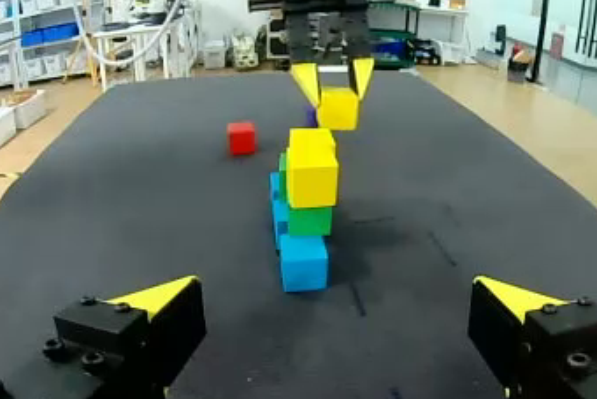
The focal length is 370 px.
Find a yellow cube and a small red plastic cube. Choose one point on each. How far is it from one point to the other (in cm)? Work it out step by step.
Yellow cube: pixel (313, 166), depth ≈ 22.6 cm
Small red plastic cube: pixel (243, 134), depth ≈ 42.1 cm
Gap across the image ≈ 10.7 cm
Depth gap = 42.1 − 22.6 = 19.5 cm
Total distance = √(gap across the image² + depth gap²) = √(10.7² + 19.5²) = 22.2 cm
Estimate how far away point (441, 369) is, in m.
0.188
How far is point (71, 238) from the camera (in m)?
0.258
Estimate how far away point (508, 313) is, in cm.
7.8
